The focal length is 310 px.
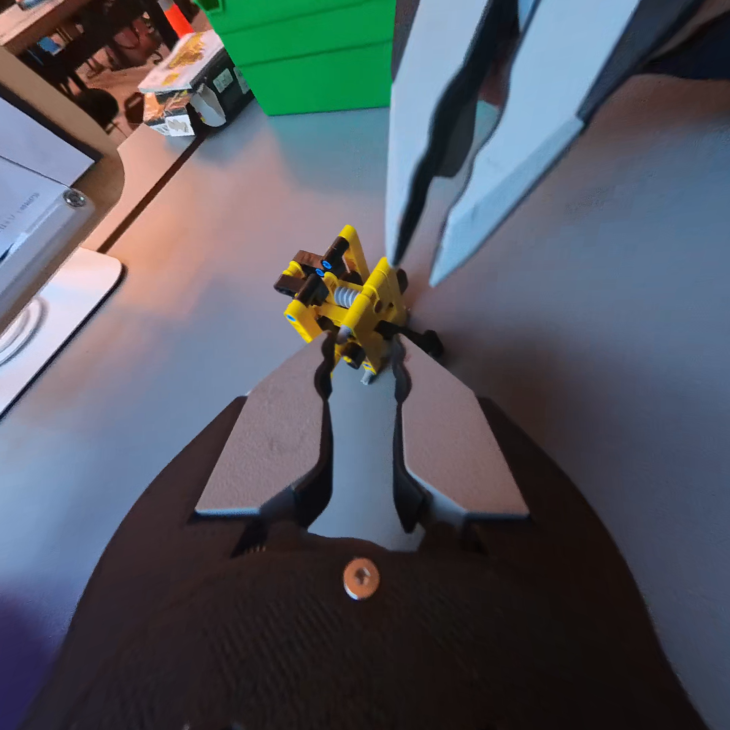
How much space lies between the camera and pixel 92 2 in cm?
116.1

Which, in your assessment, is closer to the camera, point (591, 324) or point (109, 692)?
point (109, 692)

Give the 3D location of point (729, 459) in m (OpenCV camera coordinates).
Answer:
(0.150, 0.039, 0.126)

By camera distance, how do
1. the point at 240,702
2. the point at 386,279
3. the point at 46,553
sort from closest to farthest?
the point at 240,702
the point at 386,279
the point at 46,553

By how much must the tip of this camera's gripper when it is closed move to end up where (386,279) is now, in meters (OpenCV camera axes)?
(0.011, -0.027, -0.004)

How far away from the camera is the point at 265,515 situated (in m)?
0.06

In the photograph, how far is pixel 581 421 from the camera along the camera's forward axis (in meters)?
0.15

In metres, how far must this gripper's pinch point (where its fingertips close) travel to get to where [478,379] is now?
0.07

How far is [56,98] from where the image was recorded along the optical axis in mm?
235

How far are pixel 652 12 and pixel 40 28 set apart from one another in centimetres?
183.0

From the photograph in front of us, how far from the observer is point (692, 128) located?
0.20 m

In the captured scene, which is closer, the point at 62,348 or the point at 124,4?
the point at 62,348

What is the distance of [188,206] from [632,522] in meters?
0.43

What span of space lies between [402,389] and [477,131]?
10.46 inches

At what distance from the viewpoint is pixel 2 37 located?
3.470 ft

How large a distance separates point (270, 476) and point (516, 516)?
0.176 ft

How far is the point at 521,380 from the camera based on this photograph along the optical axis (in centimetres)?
16.2

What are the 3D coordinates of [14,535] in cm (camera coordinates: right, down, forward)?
(-23.0, 11.1, 20.0)

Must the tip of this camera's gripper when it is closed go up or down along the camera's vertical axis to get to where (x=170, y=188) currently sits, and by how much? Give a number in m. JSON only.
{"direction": "up", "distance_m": 0.189}

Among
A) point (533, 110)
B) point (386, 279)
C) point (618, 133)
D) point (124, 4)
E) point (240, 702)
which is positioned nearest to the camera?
point (240, 702)

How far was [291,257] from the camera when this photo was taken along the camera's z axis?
250 millimetres

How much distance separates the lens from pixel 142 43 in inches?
108.04

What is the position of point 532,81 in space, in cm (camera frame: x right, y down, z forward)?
(5.0, -8.5, 9.2)

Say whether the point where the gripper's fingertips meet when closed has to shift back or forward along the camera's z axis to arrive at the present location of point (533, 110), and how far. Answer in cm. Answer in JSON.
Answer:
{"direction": "back", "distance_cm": 5.9}

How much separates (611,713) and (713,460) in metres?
0.15

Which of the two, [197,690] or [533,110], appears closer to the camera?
[197,690]

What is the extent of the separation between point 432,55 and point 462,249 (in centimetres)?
6.5
